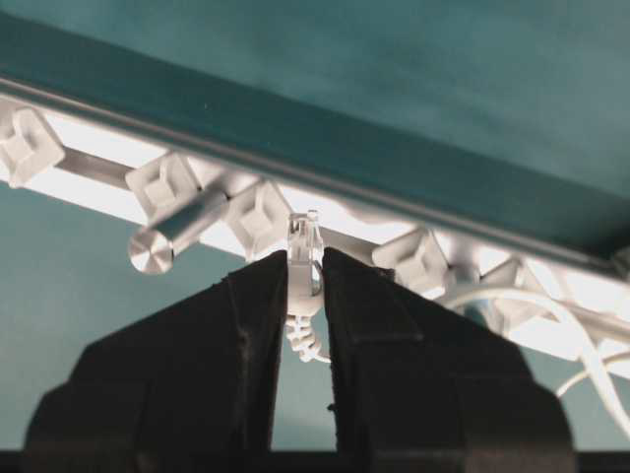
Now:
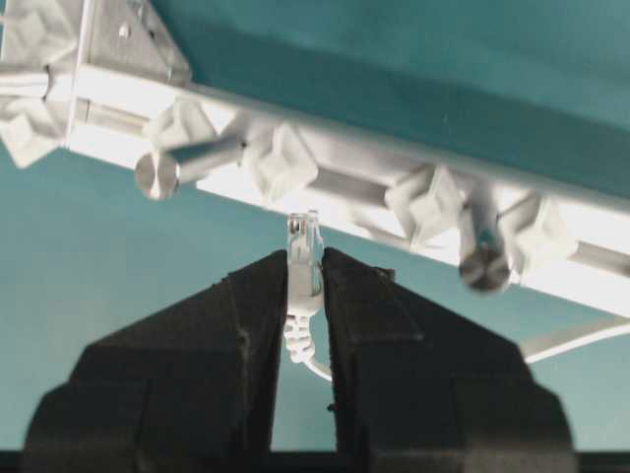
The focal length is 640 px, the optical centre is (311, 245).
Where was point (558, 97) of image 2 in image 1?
[305, 85]
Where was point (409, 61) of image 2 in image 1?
[168, 45]
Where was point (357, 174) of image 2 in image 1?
[103, 155]
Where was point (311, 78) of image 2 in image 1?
[79, 58]
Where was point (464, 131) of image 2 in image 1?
[222, 115]
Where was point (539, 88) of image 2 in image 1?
[287, 76]
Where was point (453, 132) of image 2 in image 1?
[212, 115]
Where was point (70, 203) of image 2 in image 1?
out of view
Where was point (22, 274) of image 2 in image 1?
out of view
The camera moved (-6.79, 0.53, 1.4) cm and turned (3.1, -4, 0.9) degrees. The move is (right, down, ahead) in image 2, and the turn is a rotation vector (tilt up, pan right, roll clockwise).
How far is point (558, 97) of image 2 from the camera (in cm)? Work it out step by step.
In image 1: (305, 85)
Lens distortion: small
Without the rotation = (305, 85) rotated by (-3.1, 4, -0.9) degrees = (347, 121)
Disparity in x = 347 − 558 = -211 px
Pixels from centre = 347 − 311 = 36 px
Depth = (focal length × move right − pixels from centre × move ahead) / disparity = (640 × (-6.79) − 36 × 1.4) / (-211) = (-4345.6 − 50.4) / (-211) = -4396 / (-211) = 20.8 cm
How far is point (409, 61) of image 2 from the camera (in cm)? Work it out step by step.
In image 1: (168, 45)
Lens distortion: small
Without the rotation = (168, 45) rotated by (-3.1, 4, -0.9) degrees = (213, 87)
Disparity in x = 213 − 409 = -196 px
Pixels from centre = 213 − 311 = -98 px
Depth = (focal length × move right − pixels from centre × move ahead) / disparity = (640 × (-6.79) − (-98) × 1.4) / (-196) = (-4345.6 − (-137.2)) / (-196) = -4208.4 / (-196) = 21.5 cm
